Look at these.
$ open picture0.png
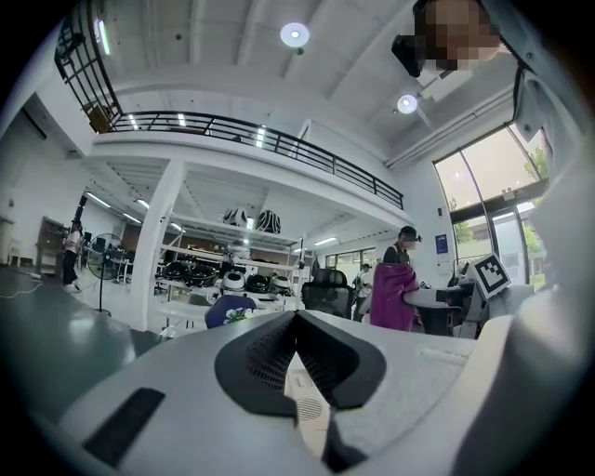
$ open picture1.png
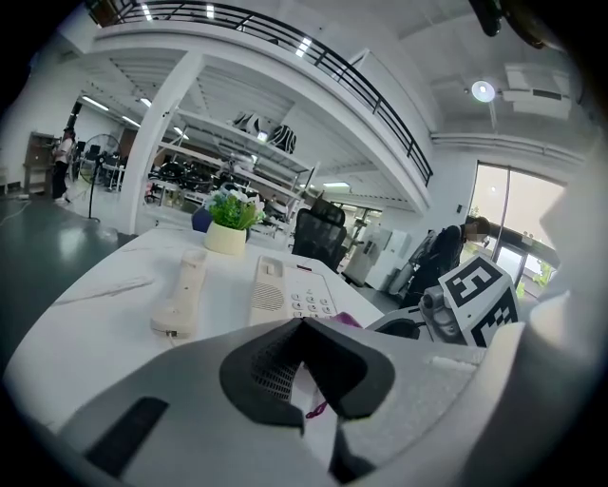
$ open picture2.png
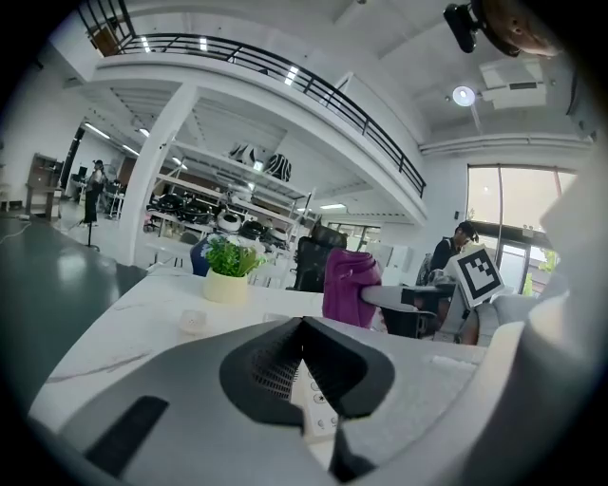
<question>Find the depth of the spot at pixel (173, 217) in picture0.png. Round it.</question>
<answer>The spot at pixel (173, 217) in picture0.png sits about 1.5 metres away.</answer>
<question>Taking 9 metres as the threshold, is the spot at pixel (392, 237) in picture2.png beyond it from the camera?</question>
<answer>No.</answer>
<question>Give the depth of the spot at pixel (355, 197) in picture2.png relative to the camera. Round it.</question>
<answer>The camera is 3.7 metres from the spot at pixel (355, 197) in picture2.png.</answer>
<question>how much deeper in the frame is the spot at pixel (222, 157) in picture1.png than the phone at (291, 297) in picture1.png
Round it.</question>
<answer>4.6 metres.</answer>
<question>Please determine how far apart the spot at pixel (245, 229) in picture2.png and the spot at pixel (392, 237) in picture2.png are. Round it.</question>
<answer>I get 3.9 metres.</answer>
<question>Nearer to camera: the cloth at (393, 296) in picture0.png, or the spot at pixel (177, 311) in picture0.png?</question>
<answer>It's the cloth at (393, 296) in picture0.png.</answer>
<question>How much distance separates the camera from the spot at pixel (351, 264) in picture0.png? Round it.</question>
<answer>Estimated at 5.1 metres.</answer>
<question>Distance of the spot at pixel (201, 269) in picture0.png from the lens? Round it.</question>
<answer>Around 1.6 metres.</answer>
